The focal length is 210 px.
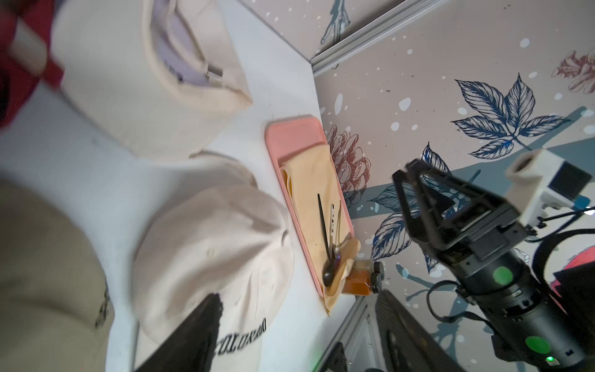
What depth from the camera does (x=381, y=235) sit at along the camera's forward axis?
0.649 meters

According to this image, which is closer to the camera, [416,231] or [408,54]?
[416,231]

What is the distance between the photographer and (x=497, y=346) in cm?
22.4

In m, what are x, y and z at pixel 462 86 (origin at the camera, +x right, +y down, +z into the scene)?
(0.419, -0.224, 0.525)

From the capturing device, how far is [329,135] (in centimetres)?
73.4

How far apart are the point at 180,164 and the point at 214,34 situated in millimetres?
198

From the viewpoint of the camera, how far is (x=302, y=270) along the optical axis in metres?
0.431

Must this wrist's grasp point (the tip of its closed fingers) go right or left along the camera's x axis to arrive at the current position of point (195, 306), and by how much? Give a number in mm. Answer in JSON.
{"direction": "left", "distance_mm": 88}

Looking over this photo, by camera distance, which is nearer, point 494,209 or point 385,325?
point 385,325

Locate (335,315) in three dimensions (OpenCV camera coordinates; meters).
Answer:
(0.096, 0.303, 0.507)

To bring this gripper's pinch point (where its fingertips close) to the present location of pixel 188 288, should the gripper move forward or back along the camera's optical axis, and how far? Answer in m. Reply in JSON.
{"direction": "forward", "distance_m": 0.095}

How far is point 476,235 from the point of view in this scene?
0.183 metres

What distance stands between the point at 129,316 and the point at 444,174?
33.9cm

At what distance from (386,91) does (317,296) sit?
0.563 meters

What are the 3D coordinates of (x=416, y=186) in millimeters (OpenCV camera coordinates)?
(128, 4, 222)

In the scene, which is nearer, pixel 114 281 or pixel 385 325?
pixel 385 325

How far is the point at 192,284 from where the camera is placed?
0.191 metres

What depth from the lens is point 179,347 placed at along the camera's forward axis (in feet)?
0.214

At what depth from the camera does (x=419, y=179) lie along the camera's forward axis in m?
0.224

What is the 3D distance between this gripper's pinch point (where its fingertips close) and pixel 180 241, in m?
0.145

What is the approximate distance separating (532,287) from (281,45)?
0.608 metres

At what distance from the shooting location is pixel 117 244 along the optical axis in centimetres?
20.1

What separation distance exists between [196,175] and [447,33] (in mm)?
681

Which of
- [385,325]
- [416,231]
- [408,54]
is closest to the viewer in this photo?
[385,325]

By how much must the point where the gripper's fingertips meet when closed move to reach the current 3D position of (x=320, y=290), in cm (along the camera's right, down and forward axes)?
(5.3, 17.2, 36.2)

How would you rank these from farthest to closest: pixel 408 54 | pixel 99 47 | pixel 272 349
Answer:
1. pixel 408 54
2. pixel 272 349
3. pixel 99 47

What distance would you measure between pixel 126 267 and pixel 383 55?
0.742 metres
